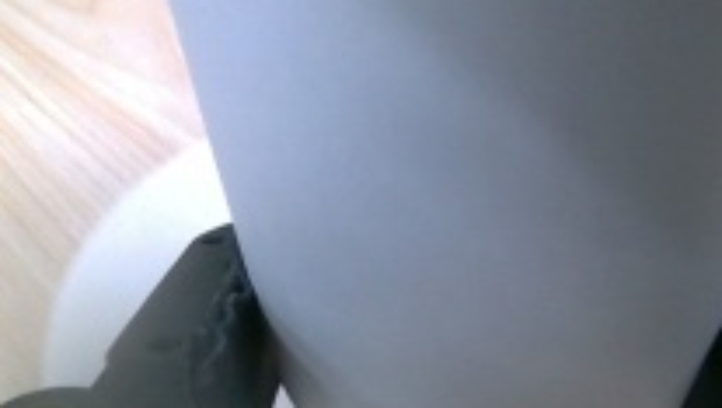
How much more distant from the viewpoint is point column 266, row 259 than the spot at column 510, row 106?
around 2.4 cm
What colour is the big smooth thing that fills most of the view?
It is a bluish grey.
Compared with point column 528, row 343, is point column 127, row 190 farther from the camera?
yes
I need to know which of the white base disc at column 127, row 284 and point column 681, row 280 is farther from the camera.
the white base disc at column 127, row 284
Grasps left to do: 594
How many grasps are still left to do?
594 grasps
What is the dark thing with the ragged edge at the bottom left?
Probably a gripper finger
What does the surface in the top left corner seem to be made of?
It looks like wood, with a visible streaky grain.
